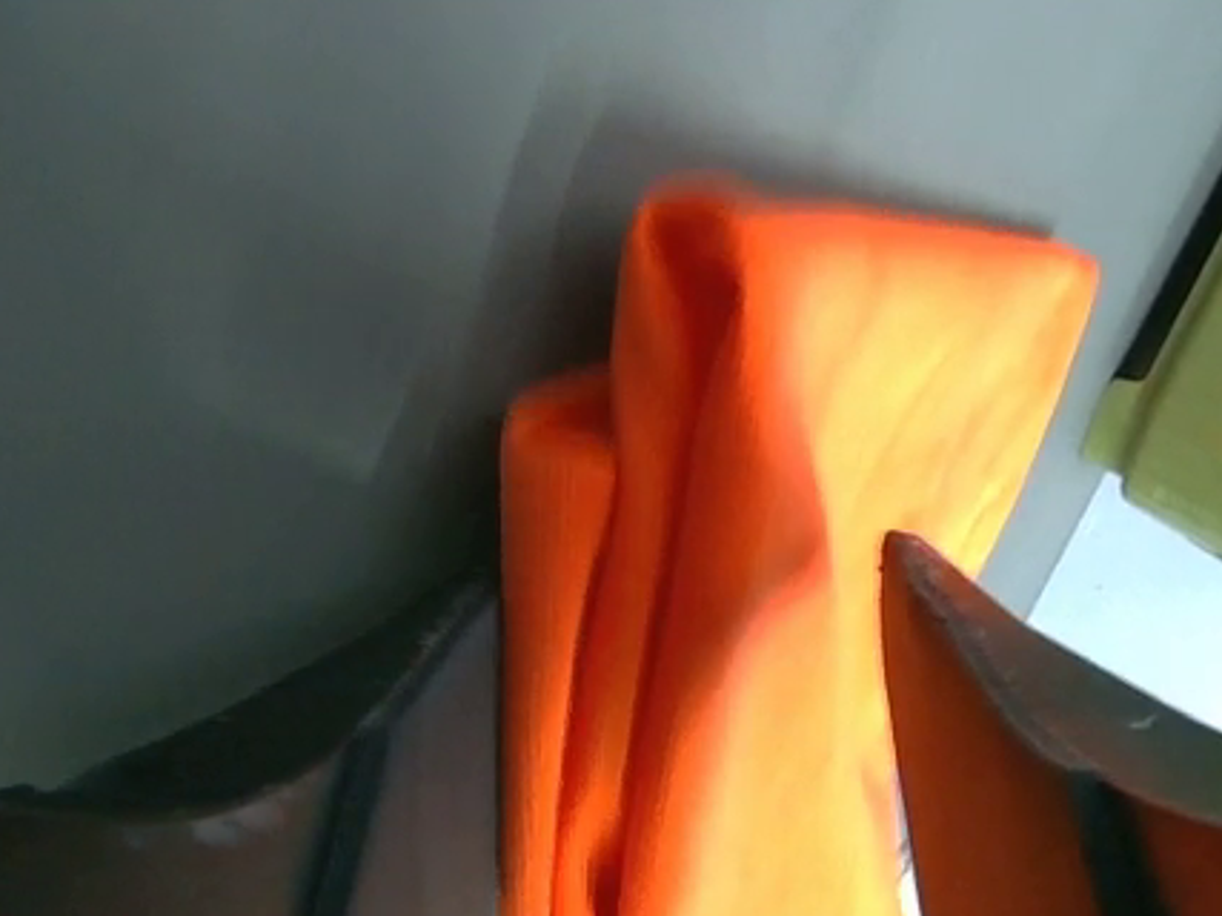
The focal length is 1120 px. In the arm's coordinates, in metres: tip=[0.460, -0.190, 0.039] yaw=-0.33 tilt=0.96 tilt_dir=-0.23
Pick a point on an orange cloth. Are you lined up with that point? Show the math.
Orange cloth: at (834, 373)
Spot straight below the gripper: (700, 560)
Error right in the image ≈ 0.034 m
Error up in the image ≈ 0.009 m
Image right, in the arm's axes = (cos(yaw), sin(yaw)) = (cos(-0.33), sin(-0.33)) = (0.946, -0.324)
Image up, in the arm's axes = (-sin(yaw), cos(yaw)) = (0.324, 0.946)
Move = error right × image right + error up × image up = 0.034 × (0.946, -0.324) + 0.009 × (0.324, 0.946) = (0.035, -0.003) m
Goal = tip + move = (0.460, -0.190) + (0.035, -0.003) = (0.495, -0.193) m
Length of the move = √(0.035² + (-0.003)²) = 0.035 m
Lined up (within 0.02 m)? 0.035 ≥ 0.02, so no
